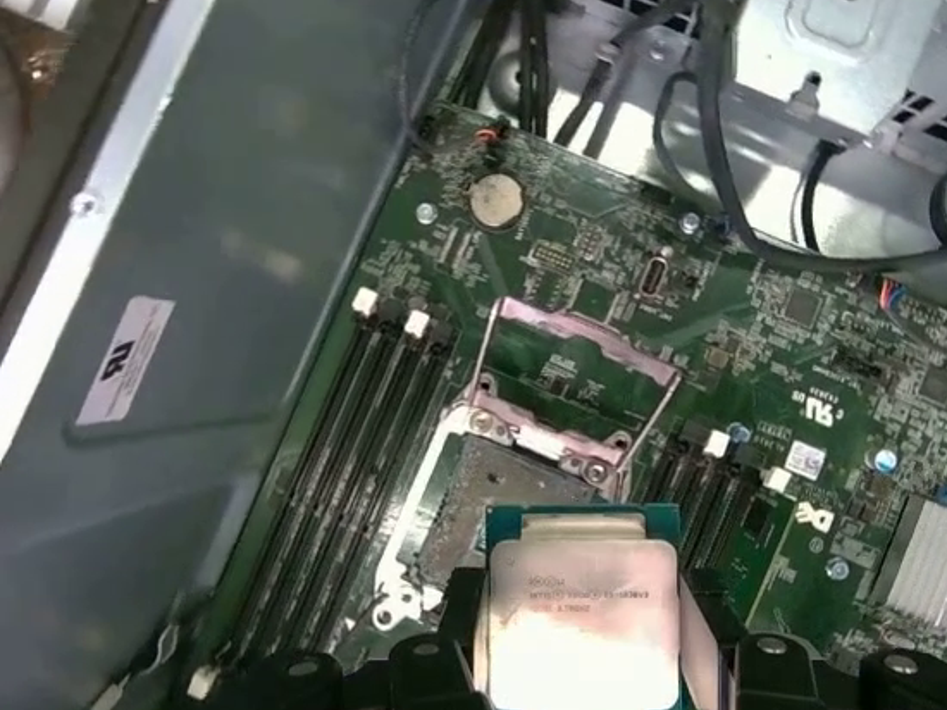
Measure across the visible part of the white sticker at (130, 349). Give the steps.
True span ≈ 3.0 cm
Edges: (99, 422), (152, 299)
Span in pixels = √((152 - 99)² + (422 - 299)²) = 134 px
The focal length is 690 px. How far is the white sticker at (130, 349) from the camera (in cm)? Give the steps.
Distance = focal length × true span / span in pixels = 690 × 3.0 / 134 = 15.4 cm
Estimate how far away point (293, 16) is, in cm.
15.1
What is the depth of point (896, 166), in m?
0.275
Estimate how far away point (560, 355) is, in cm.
25.9
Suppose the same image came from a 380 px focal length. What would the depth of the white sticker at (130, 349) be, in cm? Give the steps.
Distance = focal length × true span / span in pixels = 380 × 3.0 / 134 = 8.5 cm
